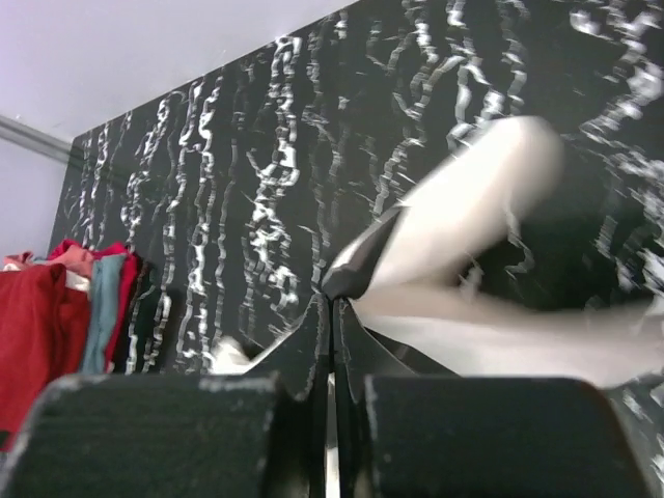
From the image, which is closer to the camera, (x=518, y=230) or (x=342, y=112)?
(x=518, y=230)

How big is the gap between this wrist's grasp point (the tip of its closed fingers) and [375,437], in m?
0.118

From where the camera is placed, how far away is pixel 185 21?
499 mm

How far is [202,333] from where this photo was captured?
0.459 meters

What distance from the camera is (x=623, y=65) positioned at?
302 millimetres

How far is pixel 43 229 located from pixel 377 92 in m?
0.681

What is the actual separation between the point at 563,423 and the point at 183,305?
50.1 cm

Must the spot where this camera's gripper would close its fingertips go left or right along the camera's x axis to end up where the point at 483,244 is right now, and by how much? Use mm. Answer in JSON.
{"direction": "right", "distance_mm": 119}

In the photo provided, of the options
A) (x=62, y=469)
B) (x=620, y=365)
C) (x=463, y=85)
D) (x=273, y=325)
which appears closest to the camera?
(x=62, y=469)

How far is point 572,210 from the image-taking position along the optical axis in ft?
0.970

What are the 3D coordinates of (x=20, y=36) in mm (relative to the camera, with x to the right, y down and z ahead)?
(-412, -282, 525)

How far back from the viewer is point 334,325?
11.2 cm

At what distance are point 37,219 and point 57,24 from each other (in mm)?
383

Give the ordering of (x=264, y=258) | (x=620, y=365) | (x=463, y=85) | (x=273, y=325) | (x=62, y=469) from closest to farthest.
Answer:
(x=62, y=469) < (x=620, y=365) < (x=463, y=85) < (x=273, y=325) < (x=264, y=258)

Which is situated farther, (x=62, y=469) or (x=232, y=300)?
(x=232, y=300)

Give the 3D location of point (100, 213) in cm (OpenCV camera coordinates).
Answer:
(-37.8, -6.5, 64.6)

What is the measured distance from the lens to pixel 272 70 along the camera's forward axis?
512 millimetres

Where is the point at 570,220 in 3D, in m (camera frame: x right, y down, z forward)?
(0.171, -0.024, 0.295)

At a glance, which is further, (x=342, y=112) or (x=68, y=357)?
(x=68, y=357)

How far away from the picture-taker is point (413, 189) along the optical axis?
367mm

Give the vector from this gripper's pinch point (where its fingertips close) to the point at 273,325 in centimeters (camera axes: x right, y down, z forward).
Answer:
(-6.1, 5.3, 26.1)

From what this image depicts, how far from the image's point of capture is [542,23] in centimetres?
34.4

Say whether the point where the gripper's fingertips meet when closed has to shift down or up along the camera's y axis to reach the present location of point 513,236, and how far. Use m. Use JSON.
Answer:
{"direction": "up", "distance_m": 0.033}

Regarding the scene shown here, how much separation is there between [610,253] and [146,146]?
0.615 meters

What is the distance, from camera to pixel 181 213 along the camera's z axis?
536 mm

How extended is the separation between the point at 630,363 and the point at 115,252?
0.585 metres

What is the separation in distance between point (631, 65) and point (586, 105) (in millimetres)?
39
